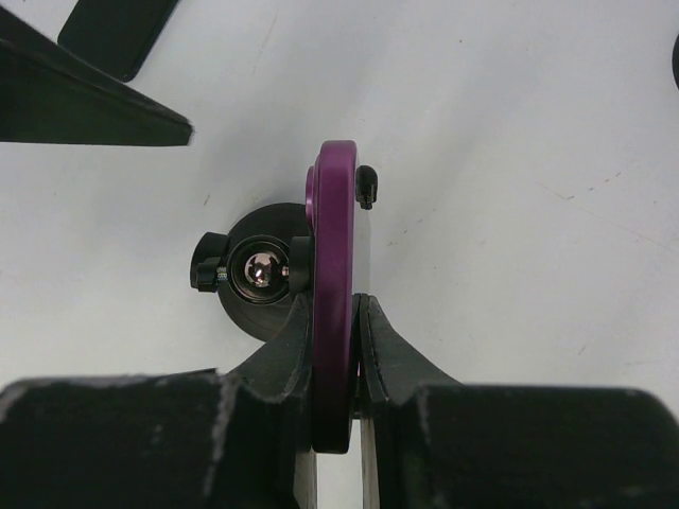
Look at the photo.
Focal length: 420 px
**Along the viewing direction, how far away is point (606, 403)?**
33 mm

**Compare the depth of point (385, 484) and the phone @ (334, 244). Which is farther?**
The phone @ (334, 244)

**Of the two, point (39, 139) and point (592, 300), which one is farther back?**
Point (592, 300)

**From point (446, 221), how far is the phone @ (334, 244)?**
266 mm

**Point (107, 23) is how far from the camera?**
346 mm

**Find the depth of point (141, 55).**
346 mm

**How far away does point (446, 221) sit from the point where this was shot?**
344 mm

